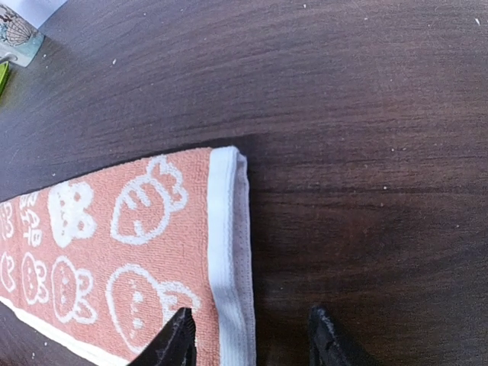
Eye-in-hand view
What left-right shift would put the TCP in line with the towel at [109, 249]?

Left: 8.3 cm.

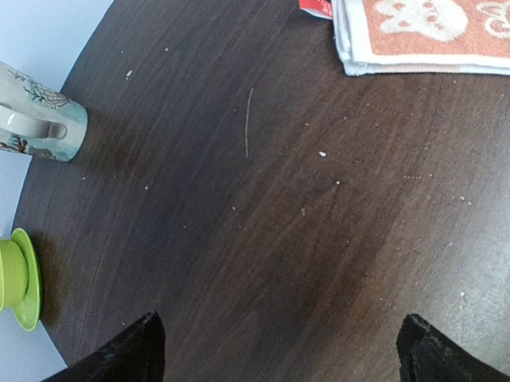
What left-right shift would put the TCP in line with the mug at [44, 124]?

Left: 24.6 cm.

